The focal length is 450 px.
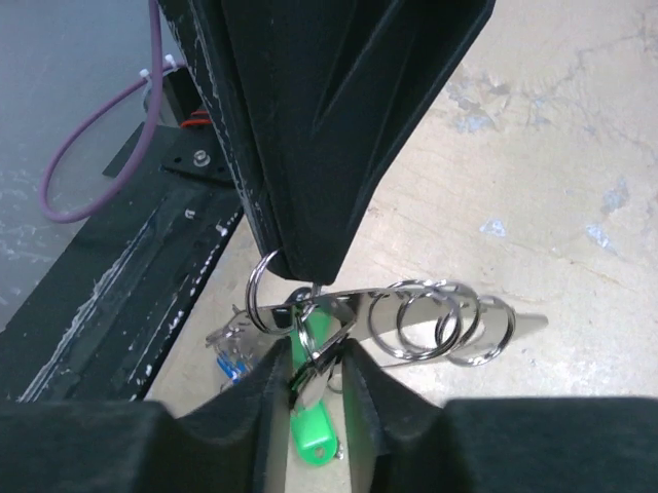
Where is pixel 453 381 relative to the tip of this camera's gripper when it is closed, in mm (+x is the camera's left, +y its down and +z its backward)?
(-77, 51, -112)

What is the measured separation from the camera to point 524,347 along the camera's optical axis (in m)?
0.27

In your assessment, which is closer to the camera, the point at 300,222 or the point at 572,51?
the point at 300,222

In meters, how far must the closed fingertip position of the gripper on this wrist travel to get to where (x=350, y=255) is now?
0.17

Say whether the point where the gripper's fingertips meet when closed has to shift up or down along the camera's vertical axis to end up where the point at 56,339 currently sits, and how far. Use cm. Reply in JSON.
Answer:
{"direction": "down", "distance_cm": 3.2}

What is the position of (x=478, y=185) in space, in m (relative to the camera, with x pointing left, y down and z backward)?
(-0.113, -0.046, -0.340)

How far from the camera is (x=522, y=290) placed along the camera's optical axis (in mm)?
289

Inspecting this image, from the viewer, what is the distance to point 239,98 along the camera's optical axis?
0.09 meters

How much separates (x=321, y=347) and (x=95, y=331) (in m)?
0.22

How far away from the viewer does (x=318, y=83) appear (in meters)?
0.09

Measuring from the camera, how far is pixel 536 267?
0.30 m

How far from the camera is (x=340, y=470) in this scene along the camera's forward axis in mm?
238

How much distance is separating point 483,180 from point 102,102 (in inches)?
13.86

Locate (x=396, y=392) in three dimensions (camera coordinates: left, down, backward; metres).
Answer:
(-0.014, 0.030, -0.091)

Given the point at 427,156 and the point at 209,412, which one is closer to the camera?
the point at 209,412

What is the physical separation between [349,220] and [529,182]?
10.88 inches

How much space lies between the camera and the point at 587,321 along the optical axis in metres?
0.27

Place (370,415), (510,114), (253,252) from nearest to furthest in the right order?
(370,415) < (253,252) < (510,114)

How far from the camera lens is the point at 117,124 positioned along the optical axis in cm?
40.0

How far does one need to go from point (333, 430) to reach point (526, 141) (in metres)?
0.27

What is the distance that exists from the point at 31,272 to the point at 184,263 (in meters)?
0.11

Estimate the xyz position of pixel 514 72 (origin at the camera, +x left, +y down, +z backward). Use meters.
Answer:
(-0.170, -0.160, -0.411)

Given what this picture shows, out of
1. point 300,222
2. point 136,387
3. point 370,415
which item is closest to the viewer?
point 370,415

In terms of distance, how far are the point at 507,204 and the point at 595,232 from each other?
0.06 m

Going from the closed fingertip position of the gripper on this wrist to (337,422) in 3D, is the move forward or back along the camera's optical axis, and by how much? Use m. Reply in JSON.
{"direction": "forward", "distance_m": 0.103}

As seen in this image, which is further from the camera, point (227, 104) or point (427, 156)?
point (427, 156)

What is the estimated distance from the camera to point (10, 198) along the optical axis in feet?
1.18
